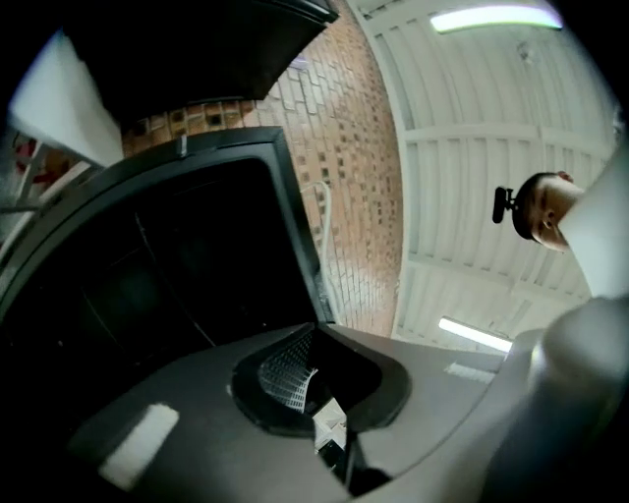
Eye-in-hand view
Tell me the distance from the camera to the spot at pixel [370, 217]. Use millimetres. Roughly is fine. Use a full sentence. From where the picture was taken, the spot at pixel [370, 217] is about 967 millimetres away.
The spot at pixel [350, 223] is how far from the camera, in millimetres? Roughly is fine. Use a full sentence. The scene depth at the spot at pixel [350, 223] is 843 millimetres.
Is the spot at pixel [318, 201] farther from the camera than the spot at pixel [374, 263], or is it the other way around? Use a full sentence. Of the spot at pixel [318, 201] and the spot at pixel [374, 263], the one with the larger depth is the spot at pixel [374, 263].
In this picture, how far from the camera is the spot at pixel [401, 321], in millimetres? Roughly is fine. Use a full sentence. From where the picture was taken, the spot at pixel [401, 321] is about 2597 millimetres away.
What is the distance between the camera and the spot at pixel [374, 144], in millimetres? Roughly is fine. Use a full sentence. The photo places the spot at pixel [374, 144] at a depth of 863 millimetres.
Check: the spot at pixel [395, 214] nearer than 800 millimetres to camera? No.
